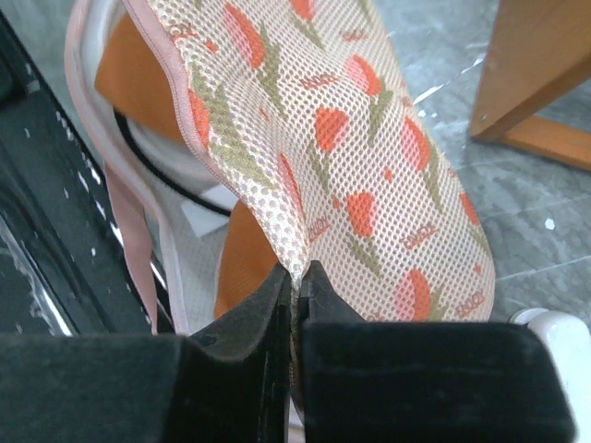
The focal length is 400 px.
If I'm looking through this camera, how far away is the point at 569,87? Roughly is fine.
Maybe 16 centimetres.
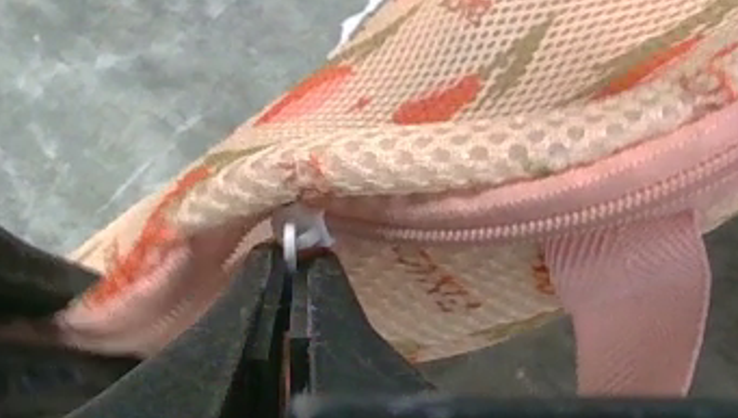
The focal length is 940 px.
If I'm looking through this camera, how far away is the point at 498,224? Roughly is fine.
Maybe 13 centimetres.
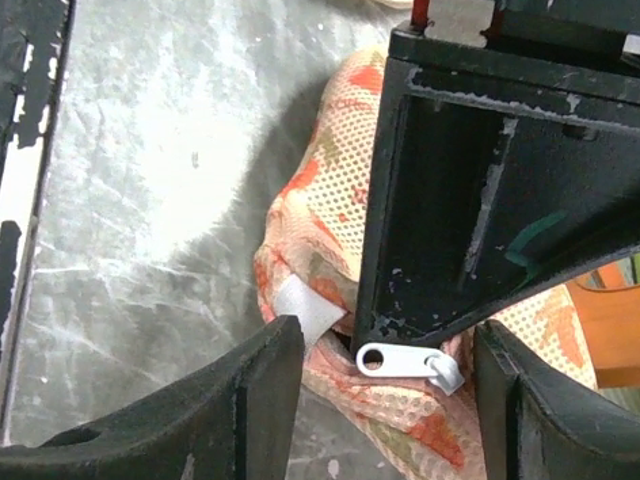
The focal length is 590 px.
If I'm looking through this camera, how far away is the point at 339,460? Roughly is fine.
Maybe 28 centimetres.
